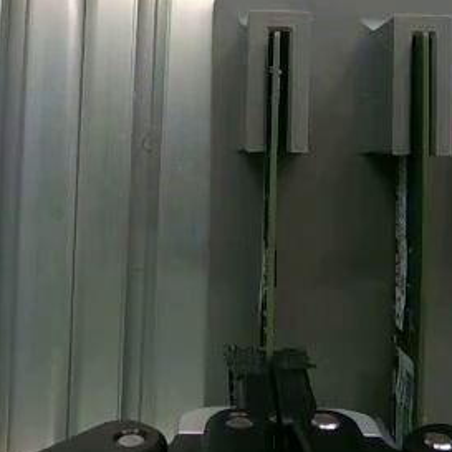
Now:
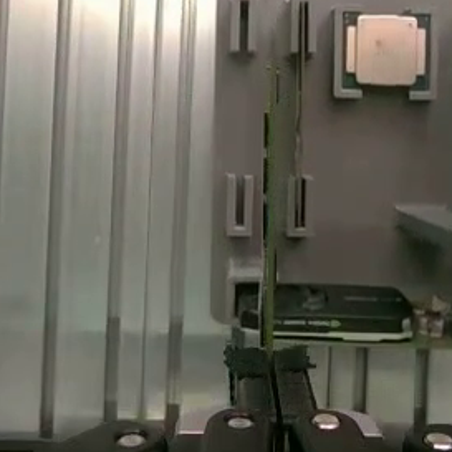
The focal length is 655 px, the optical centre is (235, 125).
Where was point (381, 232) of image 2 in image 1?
out of view
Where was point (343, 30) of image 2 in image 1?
out of view
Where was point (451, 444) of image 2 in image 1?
on the gripper
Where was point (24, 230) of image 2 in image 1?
out of view
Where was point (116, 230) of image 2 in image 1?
out of view
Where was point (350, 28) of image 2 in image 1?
out of view
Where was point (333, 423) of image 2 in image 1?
on the gripper
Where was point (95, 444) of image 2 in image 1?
on the gripper
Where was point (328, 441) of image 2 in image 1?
on the gripper
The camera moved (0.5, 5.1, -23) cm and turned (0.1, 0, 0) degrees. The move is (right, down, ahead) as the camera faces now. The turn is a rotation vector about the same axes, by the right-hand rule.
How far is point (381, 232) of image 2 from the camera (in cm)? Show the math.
Match in image 1: out of view, so can't triangulate
Depth ~ 41.2 cm
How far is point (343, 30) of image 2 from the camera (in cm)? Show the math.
Match in image 1: out of view, so can't triangulate
Depth ~ 40.5 cm
